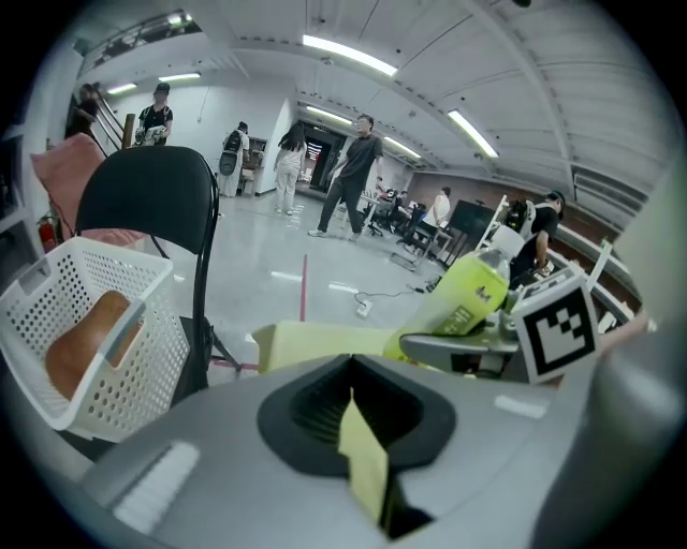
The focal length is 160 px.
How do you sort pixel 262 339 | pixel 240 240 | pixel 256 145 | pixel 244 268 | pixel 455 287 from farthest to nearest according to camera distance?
pixel 256 145 > pixel 240 240 > pixel 244 268 > pixel 262 339 > pixel 455 287

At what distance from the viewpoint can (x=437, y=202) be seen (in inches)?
111.18

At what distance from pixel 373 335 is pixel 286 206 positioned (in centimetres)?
288.0

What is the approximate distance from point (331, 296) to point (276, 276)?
1.532 feet

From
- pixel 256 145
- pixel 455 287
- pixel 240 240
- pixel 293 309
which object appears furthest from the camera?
pixel 256 145

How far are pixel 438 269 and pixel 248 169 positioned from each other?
4408 mm

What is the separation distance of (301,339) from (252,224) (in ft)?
6.75

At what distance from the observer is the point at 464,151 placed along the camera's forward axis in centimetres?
285.0

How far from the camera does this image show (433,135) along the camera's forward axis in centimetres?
292.1

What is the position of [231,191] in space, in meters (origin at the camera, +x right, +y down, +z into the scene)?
(-2.237, -1.586, 2.482)

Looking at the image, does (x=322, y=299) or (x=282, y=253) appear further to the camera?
(x=282, y=253)

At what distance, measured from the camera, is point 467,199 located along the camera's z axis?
3494 millimetres

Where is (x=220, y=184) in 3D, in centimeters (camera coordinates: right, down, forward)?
(-243.2, -170.3, 235.9)

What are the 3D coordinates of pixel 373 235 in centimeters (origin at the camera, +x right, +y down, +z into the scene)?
(55.2, -89.6, 361.7)

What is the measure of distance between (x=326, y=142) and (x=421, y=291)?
5.36 metres

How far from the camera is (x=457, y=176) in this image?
3770mm

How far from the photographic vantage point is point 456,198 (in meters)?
3.81

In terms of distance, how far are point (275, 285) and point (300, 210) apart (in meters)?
2.60

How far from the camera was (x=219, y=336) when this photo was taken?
0.66m

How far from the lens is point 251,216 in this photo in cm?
211.2

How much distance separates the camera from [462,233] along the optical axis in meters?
3.36

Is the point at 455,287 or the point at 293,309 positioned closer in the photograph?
the point at 455,287

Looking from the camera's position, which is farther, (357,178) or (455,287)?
(357,178)
